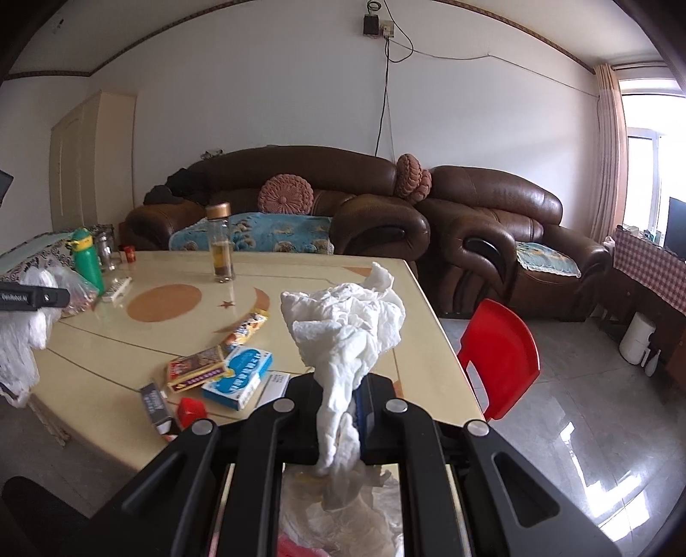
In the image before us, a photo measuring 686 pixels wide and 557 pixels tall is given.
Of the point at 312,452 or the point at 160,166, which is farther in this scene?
the point at 160,166

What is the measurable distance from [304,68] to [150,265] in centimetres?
194.0

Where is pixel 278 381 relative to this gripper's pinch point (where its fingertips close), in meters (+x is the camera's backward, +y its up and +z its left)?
(-0.119, -0.056, 0.063)

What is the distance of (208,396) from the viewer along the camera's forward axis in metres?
0.303

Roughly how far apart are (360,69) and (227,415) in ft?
7.646

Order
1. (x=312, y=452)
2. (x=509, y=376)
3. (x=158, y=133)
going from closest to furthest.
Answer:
1. (x=312, y=452)
2. (x=509, y=376)
3. (x=158, y=133)

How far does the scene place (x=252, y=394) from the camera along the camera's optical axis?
0.328 metres

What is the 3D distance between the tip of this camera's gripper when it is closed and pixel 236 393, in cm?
23.9

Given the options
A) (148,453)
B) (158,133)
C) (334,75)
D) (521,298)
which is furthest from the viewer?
(158,133)

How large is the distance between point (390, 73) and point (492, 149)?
1.054 m

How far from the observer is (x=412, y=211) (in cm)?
119.7

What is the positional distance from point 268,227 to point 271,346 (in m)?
1.053

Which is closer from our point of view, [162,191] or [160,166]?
[162,191]

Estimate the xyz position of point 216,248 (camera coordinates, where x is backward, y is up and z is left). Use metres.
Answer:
(-0.621, 0.106, 0.319)

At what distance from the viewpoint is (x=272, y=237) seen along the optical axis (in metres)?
1.278

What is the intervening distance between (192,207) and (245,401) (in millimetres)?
1699

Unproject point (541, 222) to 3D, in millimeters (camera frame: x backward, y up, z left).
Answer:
(-1679, 562, -1693)

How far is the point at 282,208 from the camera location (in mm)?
1602

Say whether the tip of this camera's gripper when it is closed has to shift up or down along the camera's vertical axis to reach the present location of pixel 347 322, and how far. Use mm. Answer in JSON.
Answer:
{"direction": "up", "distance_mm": 21}

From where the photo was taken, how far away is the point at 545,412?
0.750 m

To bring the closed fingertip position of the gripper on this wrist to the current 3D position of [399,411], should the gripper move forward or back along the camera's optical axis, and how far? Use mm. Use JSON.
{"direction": "back", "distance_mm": 56}

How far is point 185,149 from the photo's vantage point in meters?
1.864

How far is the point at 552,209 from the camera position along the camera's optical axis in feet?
5.372

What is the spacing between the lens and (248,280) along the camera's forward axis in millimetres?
674

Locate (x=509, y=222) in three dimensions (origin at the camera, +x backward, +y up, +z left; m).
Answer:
(-1.630, 0.504, -1.265)

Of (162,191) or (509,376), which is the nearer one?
(509,376)

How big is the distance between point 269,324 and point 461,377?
0.359m
